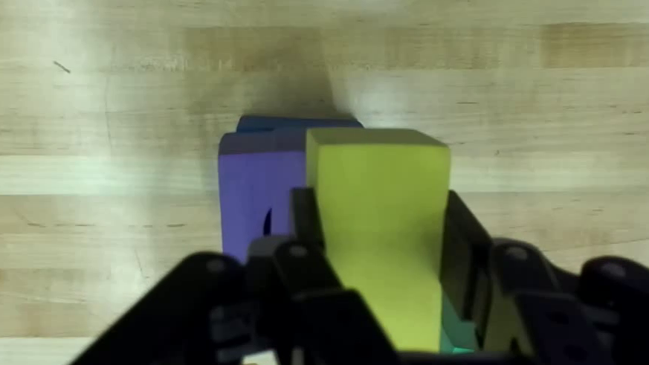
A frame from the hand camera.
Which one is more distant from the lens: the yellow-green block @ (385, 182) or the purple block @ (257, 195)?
the purple block

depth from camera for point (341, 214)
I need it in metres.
0.157 m

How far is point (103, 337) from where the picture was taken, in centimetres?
9.3 cm

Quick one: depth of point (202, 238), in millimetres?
355 mm

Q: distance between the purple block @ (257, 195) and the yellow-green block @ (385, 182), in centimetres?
8.9 cm

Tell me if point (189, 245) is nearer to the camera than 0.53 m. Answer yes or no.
yes

